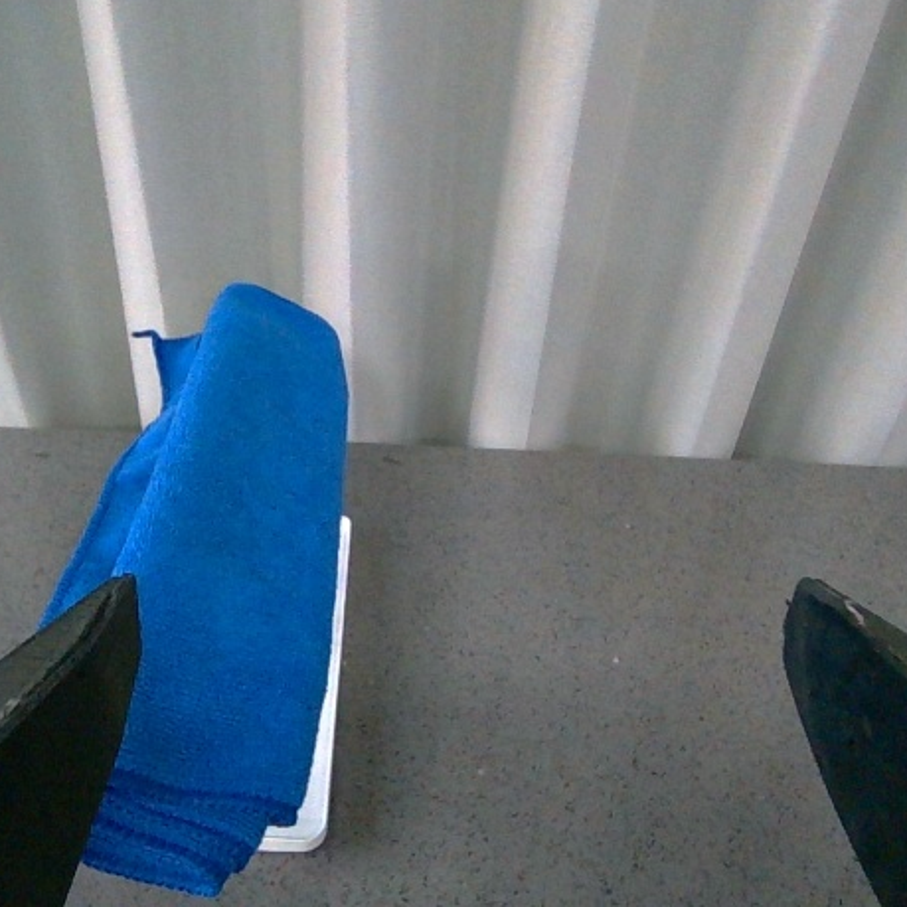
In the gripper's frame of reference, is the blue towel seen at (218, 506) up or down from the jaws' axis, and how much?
116 mm down.
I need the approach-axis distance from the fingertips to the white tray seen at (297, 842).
Roughly 145 mm.
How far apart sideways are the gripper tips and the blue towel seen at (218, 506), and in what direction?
76 mm left.
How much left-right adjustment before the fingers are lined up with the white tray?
48 mm left.
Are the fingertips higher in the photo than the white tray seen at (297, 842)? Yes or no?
Yes.
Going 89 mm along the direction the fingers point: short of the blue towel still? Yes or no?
Yes.
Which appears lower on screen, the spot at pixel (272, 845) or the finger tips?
The spot at pixel (272, 845).
